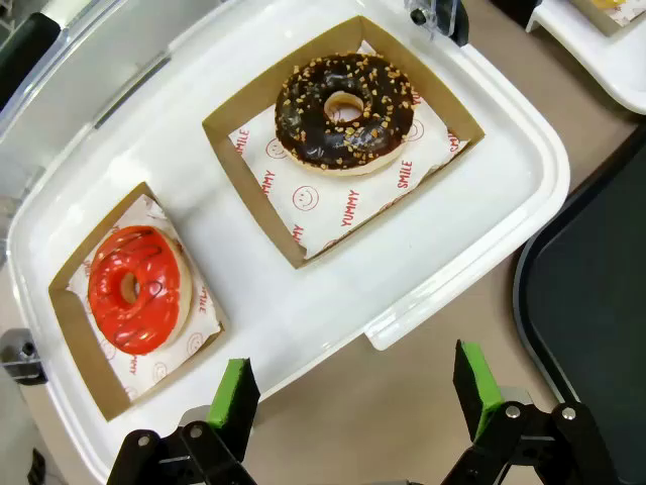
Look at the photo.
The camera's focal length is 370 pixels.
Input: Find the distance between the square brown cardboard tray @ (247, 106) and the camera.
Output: around 252 millimeters
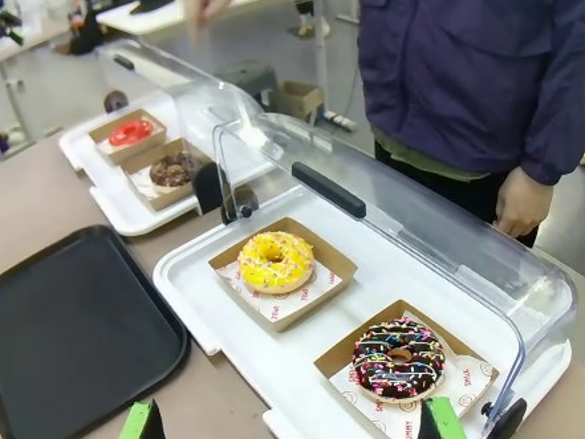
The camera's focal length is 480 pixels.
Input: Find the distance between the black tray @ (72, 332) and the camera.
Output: around 576 millimeters
